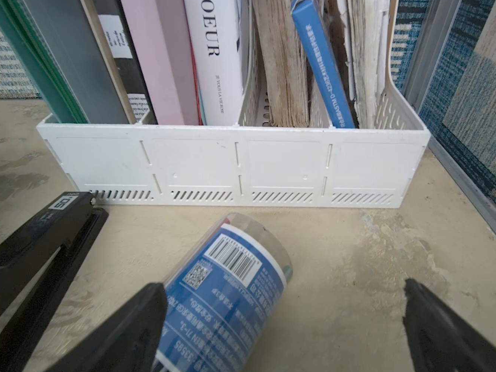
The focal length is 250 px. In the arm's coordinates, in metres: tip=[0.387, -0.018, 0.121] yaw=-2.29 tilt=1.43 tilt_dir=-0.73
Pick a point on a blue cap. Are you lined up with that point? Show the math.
Blue cap: pixel (232, 283)
Where the gripper would land if it went straight down: below the image
Offset right in the image ~ -0.029 m
Offset up in the image ~ 0.029 m
Image right, in the arm's axes = (cos(yaw), sin(yaw)) = (cos(-2.29), sin(-2.29)) = (-0.659, -0.752)
Image up, in the arm's axes = (-sin(yaw), cos(yaw)) = (0.752, -0.659)
Move = offset right * image right + offset up * image up = -0.029 * (-0.659, -0.752) + 0.029 * (0.752, -0.659) = (0.041, 0.003) m
New position = tip + move = (0.387, -0.018) + (0.041, 0.003) = (0.428, -0.015) m
Distance to move = sqrt(0.041**2 + 0.003**2) = 0.041 m
Lined up (within 0.02 m)? 0.041 >= 0.02, so no
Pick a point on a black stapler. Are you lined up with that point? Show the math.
Black stapler: pixel (7, 256)
Where the gripper would land if it went straight down: below the image
Offset right in the image ~ -0.182 m
Offset up in the image ~ 0.050 m
Image right, in the arm's axes = (cos(yaw), sin(yaw)) = (cos(-2.29), sin(-2.29)) = (-0.659, -0.752)
Image up, in the arm's axes = (-sin(yaw), cos(yaw)) = (0.752, -0.659)
Move = offset right * image right + offset up * image up = -0.182 * (-0.659, -0.752) + 0.050 * (0.752, -0.659) = (0.158, 0.104) m
New position = tip + move = (0.387, -0.018) + (0.158, 0.104) = (0.545, 0.086) m
Distance to move = sqrt(0.158**2 + 0.104**2) = 0.189 m
Lined up (within 0.02 m)? 0.189 >= 0.02, so no
